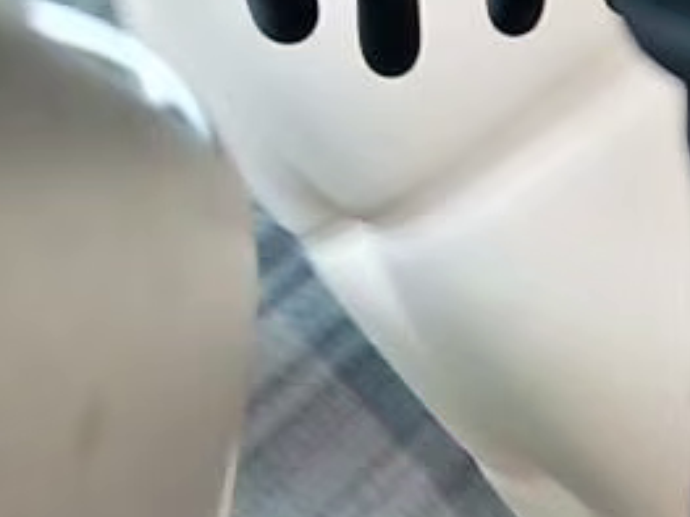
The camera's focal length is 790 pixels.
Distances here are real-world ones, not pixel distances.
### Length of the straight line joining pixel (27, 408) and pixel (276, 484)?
17.4 in.

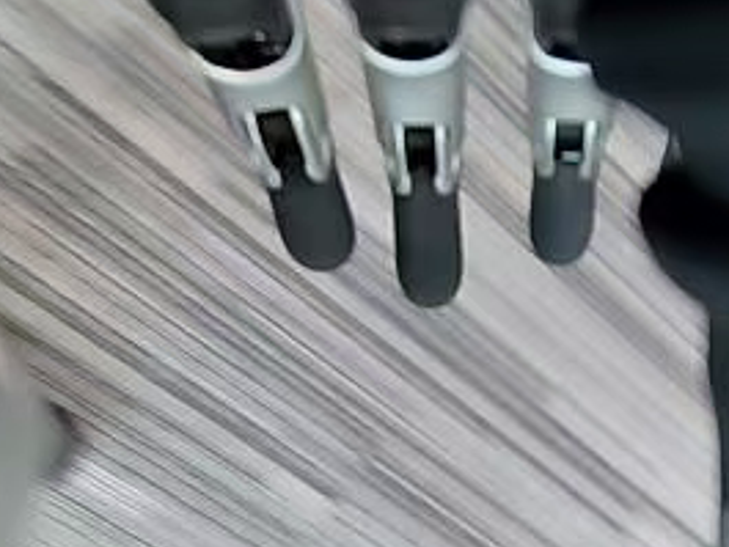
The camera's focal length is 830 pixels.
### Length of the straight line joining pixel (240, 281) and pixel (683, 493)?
14.6 in.

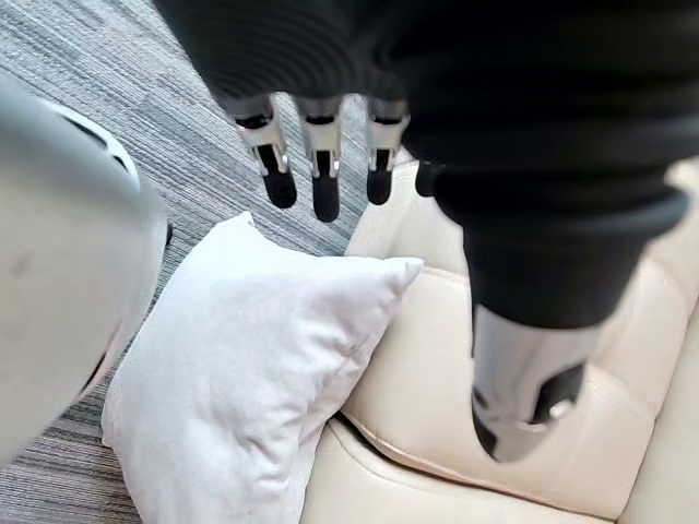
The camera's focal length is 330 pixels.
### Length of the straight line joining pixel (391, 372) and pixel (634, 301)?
14.3 in.

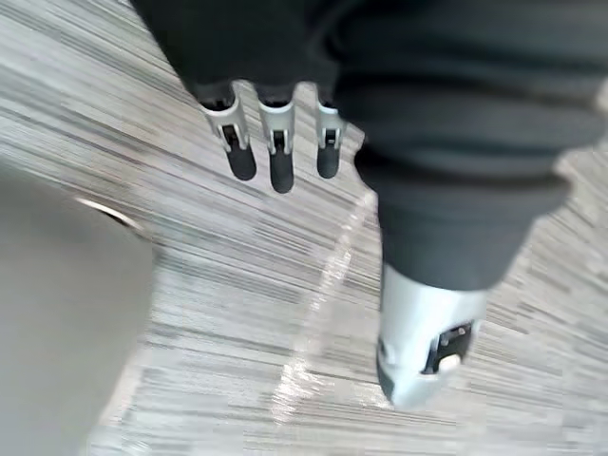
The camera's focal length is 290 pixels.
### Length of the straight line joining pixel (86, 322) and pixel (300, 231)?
15.6 in.

